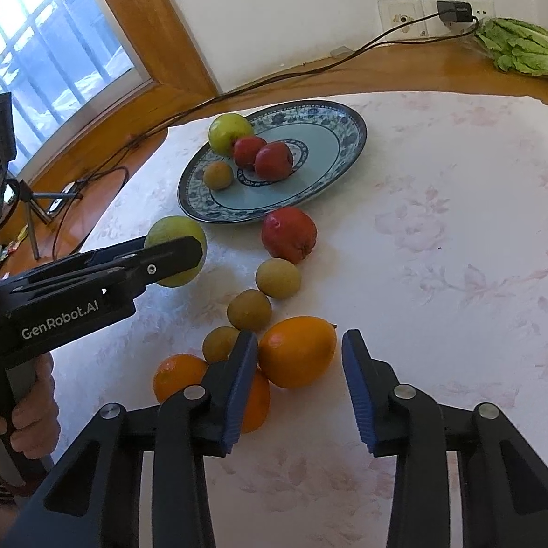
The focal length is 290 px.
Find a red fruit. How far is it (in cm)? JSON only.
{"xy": [288, 230], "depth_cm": 16.3}
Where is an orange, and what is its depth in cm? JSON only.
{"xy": [296, 350], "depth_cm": 11.8}
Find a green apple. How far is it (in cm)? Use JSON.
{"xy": [229, 126], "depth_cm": 23.8}
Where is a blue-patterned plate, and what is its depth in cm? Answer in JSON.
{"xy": [324, 135], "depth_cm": 24.6}
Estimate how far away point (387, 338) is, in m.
0.139
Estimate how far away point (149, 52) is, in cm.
34.8
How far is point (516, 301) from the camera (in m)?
0.124
